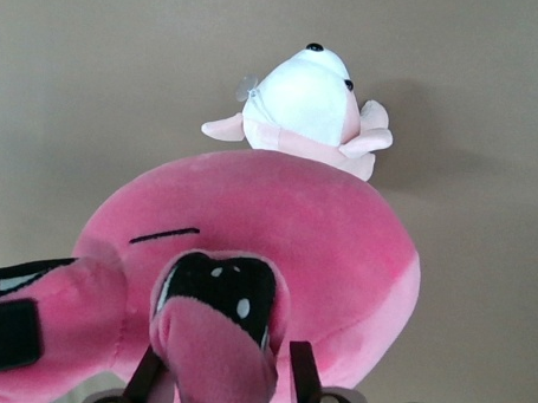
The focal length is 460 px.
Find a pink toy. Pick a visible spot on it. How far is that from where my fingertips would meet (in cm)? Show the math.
Where the fingertips would meet: pixel (229, 364), depth: about 16.4 cm
Pink toy: pixel (228, 255), depth: about 16.4 cm
Ahead = object depth - fingertip depth = 16.4 - 16.4 = 0.0 cm
Right of the fingertips: about 0.0 cm
Down from the fingertips: about -3.9 cm
Straight-line distance = sqrt(ahead^2 + right^2 + down^2) = sqrt(0.0^2 + 0.0^2 + (-3.9)^2) = 3.9 cm
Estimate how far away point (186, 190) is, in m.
0.20
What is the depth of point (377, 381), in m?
0.57
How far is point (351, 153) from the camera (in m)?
0.38
